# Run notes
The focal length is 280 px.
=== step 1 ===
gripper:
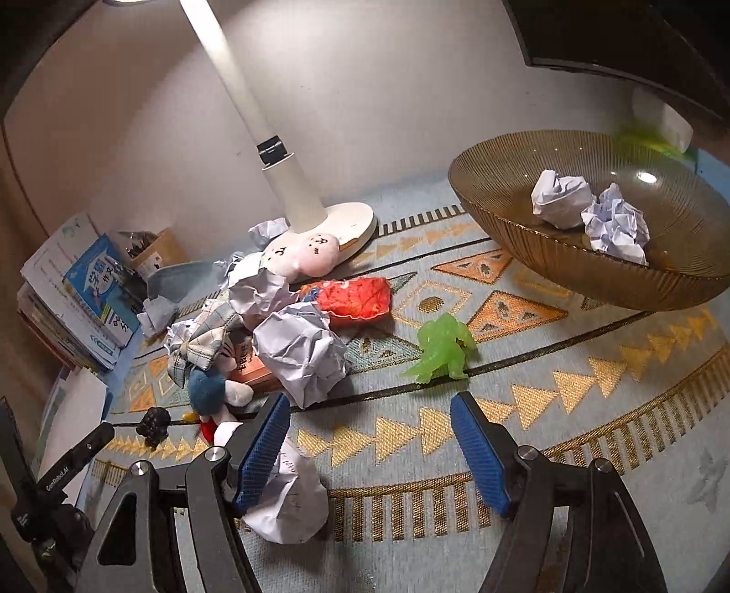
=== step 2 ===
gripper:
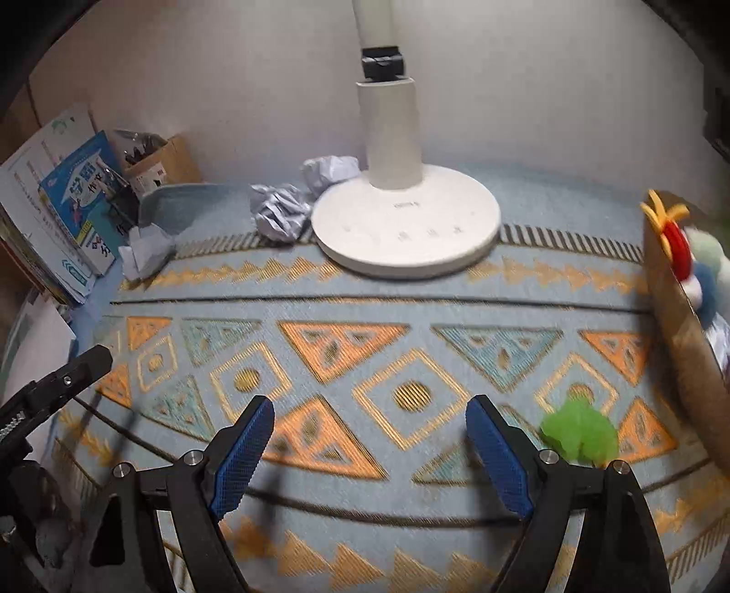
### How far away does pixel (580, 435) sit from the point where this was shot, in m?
approximately 0.098 meters

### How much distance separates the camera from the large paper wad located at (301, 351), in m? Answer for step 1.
approximately 0.147 meters

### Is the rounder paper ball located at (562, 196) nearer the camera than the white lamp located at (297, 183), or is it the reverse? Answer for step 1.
the rounder paper ball

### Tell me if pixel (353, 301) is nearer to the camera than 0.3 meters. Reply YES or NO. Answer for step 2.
YES

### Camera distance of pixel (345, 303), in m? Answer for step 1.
approximately 0.208 meters

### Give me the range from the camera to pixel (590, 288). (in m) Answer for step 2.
approximately 0.164 meters

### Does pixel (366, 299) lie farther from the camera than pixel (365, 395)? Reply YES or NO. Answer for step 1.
YES

